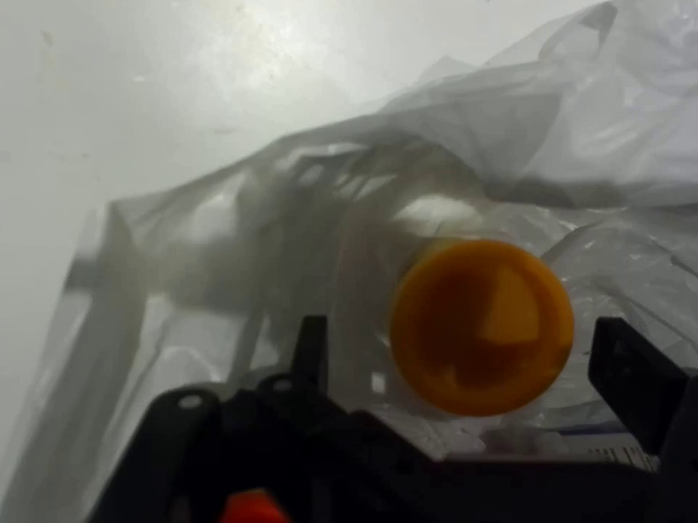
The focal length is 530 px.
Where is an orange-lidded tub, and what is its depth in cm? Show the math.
Location: (481, 329)
Edge pixels: (388, 327), (573, 327)
Size in pixels = 573 - 388 = 185 px
Physical size: about 5.0 cm
Distance from the camera = focal length * physical size / size in pixels = 530 * 5.0 / 185 = 14.3 cm
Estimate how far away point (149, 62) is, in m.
0.187
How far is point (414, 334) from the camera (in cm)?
14.8
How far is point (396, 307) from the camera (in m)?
0.146
